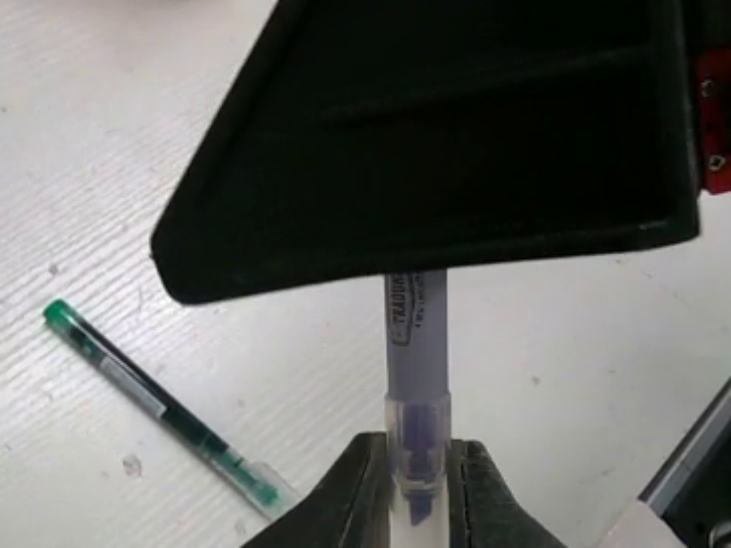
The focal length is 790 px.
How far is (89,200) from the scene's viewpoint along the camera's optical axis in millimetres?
337

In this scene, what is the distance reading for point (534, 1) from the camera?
0.337 feet

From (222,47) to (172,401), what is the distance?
17.2cm

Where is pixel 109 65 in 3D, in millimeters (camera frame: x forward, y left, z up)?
(365, 109, 88)

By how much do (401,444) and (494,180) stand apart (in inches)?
2.14

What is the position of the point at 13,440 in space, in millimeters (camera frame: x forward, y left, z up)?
(291, 126, -60)

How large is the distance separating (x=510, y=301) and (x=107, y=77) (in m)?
0.203

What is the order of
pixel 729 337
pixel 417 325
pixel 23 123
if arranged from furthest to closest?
1. pixel 729 337
2. pixel 23 123
3. pixel 417 325

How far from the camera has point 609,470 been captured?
35.1 cm

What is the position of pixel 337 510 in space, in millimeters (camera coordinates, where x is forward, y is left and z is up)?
(102, 4, -31)

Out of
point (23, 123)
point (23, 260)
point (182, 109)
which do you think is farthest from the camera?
point (182, 109)

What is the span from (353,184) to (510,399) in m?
0.257

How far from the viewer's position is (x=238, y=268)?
0.121m

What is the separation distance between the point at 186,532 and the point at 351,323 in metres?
0.110

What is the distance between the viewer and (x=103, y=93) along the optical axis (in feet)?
1.176

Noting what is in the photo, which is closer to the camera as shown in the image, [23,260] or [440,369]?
[440,369]

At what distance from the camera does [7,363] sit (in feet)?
0.988

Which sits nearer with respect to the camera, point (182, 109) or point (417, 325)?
point (417, 325)

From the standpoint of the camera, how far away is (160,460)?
301 millimetres

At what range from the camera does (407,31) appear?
0.107m

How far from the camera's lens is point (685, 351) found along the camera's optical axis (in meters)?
0.392

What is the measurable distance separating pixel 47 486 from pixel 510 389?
0.634 feet

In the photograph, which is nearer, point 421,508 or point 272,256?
point 272,256
